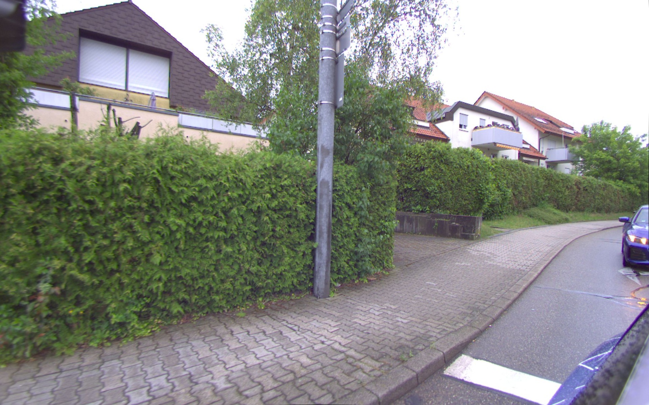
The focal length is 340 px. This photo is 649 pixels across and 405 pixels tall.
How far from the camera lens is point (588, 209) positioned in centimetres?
2665

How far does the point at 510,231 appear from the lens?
1383 cm

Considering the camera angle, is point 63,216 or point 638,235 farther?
point 638,235

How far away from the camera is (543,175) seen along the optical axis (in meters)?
22.0

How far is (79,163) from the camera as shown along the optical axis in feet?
10.3

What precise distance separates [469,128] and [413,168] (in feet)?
59.8

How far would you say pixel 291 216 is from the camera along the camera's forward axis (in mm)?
4757

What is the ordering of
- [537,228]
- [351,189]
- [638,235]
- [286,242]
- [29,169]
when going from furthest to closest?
[537,228] > [638,235] > [351,189] > [286,242] > [29,169]

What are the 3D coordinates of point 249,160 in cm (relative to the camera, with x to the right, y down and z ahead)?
(-93, -49, 443)

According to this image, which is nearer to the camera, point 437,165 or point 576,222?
point 437,165

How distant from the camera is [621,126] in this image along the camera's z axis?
33.5m

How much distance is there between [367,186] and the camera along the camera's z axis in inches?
233

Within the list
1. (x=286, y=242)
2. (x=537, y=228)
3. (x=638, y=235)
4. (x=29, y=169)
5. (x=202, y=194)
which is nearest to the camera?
(x=29, y=169)

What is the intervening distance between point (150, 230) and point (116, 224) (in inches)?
12.4

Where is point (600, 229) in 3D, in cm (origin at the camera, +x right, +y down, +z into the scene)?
(1475, 155, 1763)

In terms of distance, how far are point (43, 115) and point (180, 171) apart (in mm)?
10505

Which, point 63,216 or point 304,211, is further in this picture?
point 304,211

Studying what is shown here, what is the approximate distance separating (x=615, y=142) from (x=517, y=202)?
845 inches

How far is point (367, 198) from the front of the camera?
18.9 ft

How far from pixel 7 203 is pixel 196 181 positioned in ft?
5.16

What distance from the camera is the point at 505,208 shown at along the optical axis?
1791 cm

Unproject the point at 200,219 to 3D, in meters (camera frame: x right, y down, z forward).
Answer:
(-1.33, 0.22, 3.73)

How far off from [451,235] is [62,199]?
36.8 feet
